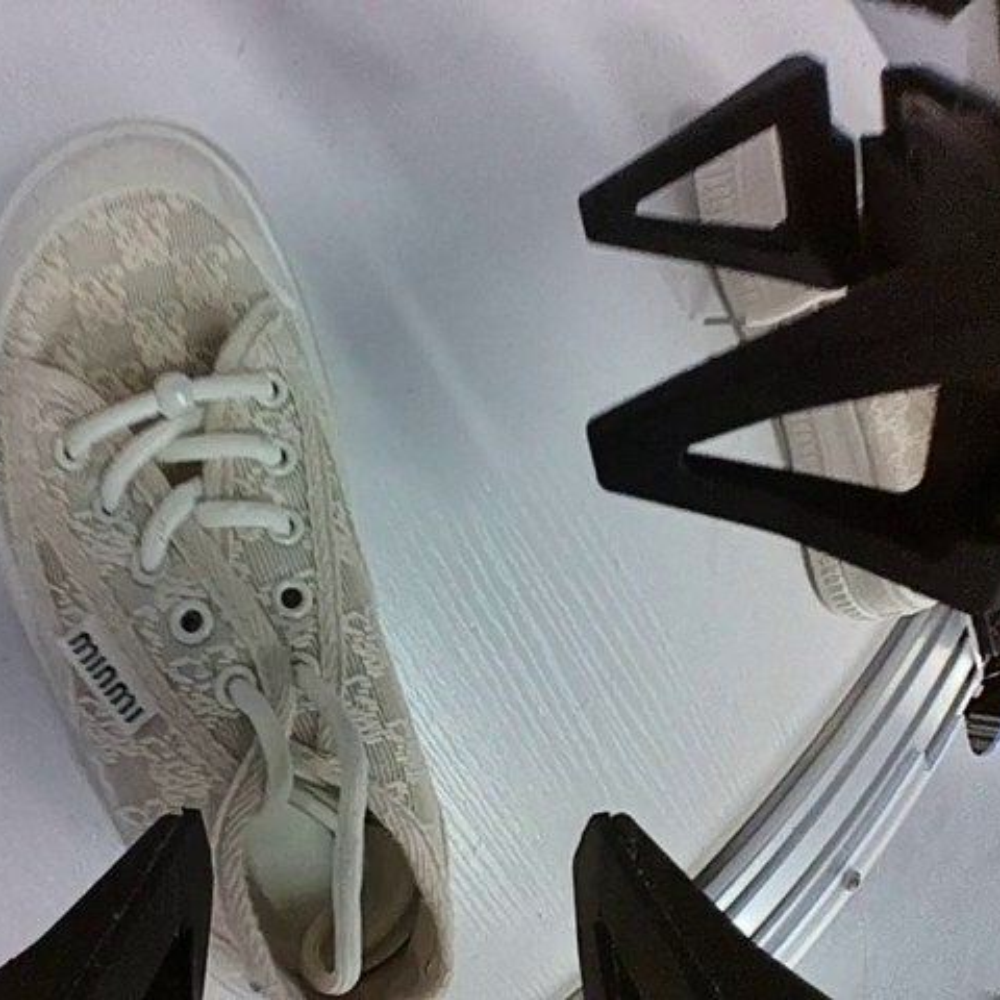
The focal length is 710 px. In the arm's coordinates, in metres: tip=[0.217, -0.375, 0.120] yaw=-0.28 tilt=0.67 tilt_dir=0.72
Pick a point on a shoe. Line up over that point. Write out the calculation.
Shoe: at (151, 442)
Going straight down, the gripper lands at: (320, 769)
Gap right in the image ≈ -0.033 m
Gap up in the image ≈ 0.067 m
Image right, in the arm's axes = (cos(yaw), sin(yaw)) = (cos(-0.28), sin(-0.28)) = (0.961, -0.276)
Image up, in the arm's axes = (-sin(yaw), cos(yaw)) = (0.276, 0.961)
Move = gap right × image right + gap up × image up = -0.033 × (0.961, -0.276) + 0.067 × (0.276, 0.961) = (-0.013, 0.073) m
New position = tip + move = (0.217, -0.375) + (-0.013, 0.073) = (0.204, -0.302) m
Length of the move = √((-0.013)² + 0.073²) = 0.074 m
Lined up already (within 0.02 m)? 0.074 ≥ 0.02, so no
